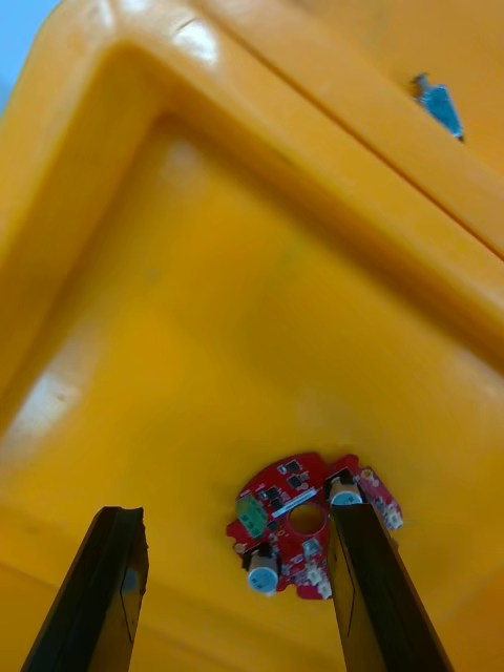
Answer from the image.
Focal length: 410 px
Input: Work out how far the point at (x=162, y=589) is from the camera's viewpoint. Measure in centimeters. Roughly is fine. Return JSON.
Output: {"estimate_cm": 25}
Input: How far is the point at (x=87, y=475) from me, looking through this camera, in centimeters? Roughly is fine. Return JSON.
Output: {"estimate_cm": 22}
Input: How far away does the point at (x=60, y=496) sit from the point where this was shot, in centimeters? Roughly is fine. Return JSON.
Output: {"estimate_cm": 23}
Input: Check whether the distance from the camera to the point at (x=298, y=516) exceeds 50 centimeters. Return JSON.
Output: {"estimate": false}
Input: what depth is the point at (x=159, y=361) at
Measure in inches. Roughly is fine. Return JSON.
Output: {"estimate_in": 8}
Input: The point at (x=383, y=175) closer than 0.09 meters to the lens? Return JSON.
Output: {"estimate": false}
